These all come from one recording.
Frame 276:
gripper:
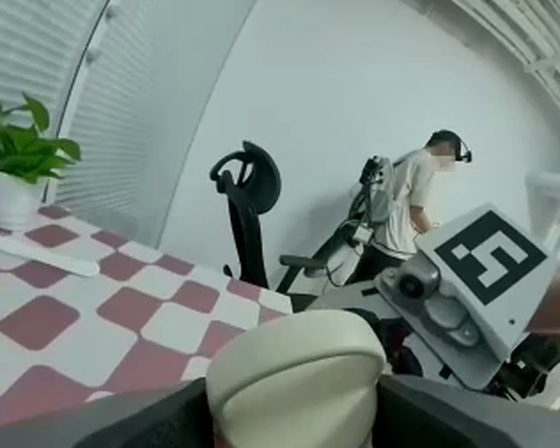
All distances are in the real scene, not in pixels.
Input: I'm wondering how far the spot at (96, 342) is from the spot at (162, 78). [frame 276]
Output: 971 mm.
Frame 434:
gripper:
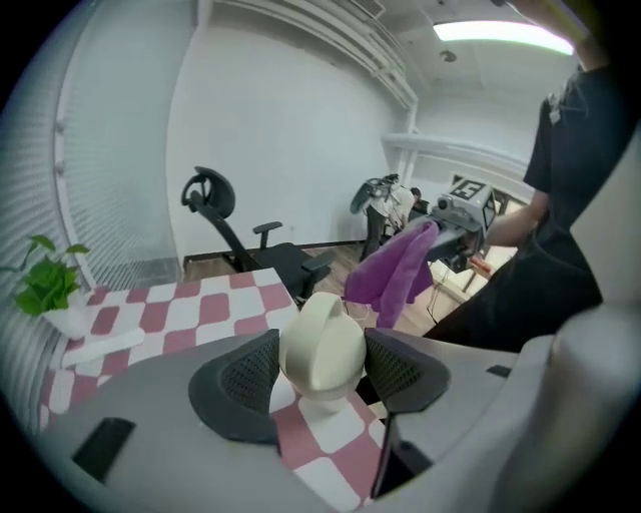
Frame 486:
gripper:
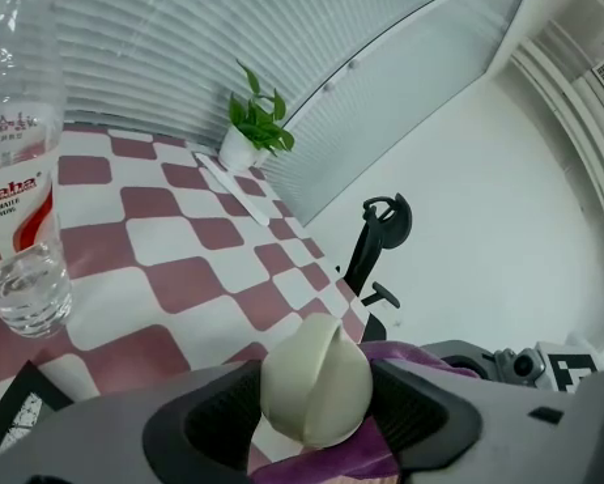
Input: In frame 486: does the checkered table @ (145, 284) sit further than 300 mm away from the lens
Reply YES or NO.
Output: NO.
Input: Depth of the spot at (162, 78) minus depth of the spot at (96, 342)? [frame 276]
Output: 663 mm.
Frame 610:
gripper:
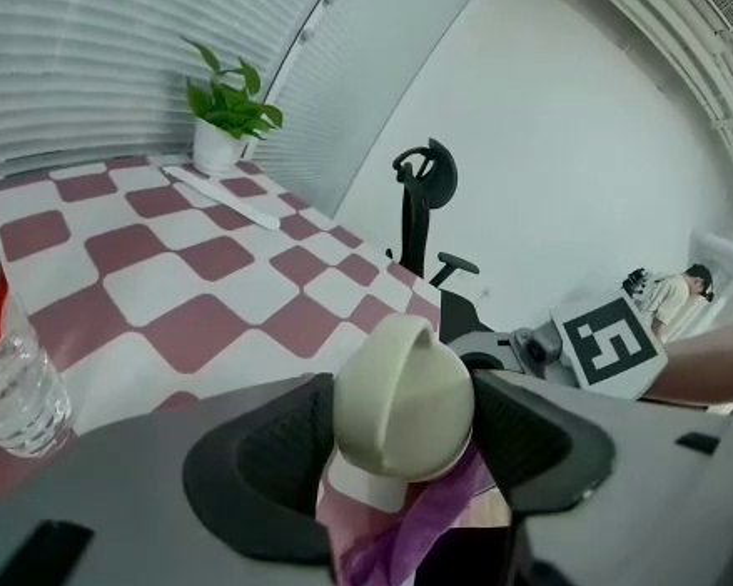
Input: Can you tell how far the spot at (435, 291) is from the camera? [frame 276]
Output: 150 mm.
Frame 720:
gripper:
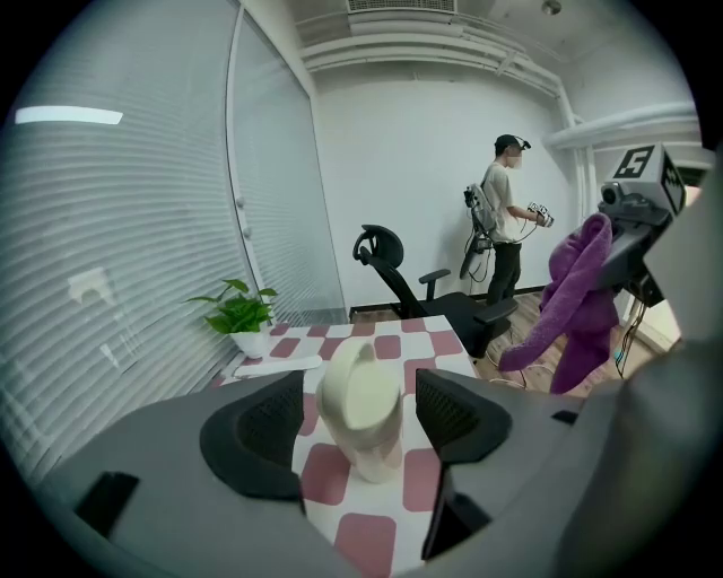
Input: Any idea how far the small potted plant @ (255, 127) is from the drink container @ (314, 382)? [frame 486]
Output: 464 mm.
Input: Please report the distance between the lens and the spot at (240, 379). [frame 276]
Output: 64 mm.
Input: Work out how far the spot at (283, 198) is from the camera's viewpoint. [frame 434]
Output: 1682 mm.
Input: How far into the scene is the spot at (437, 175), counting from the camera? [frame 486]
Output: 1367 mm.
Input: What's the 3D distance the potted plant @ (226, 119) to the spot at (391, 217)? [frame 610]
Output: 1458 mm.
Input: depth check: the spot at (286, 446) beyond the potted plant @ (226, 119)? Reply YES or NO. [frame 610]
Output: NO.
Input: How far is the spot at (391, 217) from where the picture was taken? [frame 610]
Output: 1711 mm.
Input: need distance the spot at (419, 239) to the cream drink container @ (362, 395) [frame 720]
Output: 1728 mm.
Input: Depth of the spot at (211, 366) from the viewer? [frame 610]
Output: 210 mm.
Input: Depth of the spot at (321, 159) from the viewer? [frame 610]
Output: 1036 mm.
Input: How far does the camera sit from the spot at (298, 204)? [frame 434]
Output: 1837 mm.
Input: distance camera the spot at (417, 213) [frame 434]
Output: 2023 mm.
